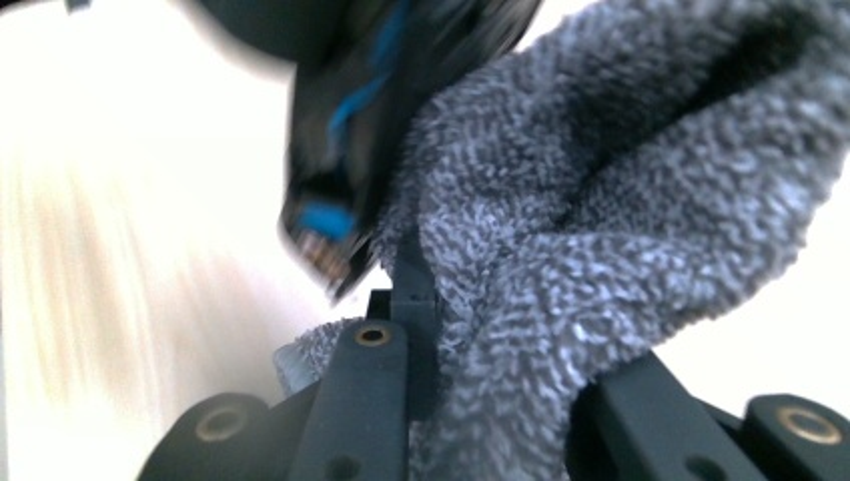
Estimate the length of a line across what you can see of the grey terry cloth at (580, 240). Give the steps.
True size ≈ 7.3 cm
Edge pixels: (377, 240), (802, 240)
Size in the image = 802 - 377 = 425 px
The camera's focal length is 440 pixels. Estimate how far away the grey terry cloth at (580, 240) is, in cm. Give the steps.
Depth = focal length * true size / size in the image = 440 * 7.3 / 425 = 7.6 cm
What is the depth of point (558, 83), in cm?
7.3
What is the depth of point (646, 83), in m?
0.07
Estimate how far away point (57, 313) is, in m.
0.21
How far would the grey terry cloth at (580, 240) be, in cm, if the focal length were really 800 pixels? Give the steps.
Depth = focal length * true size / size in the image = 800 * 7.3 / 425 = 13.7 cm
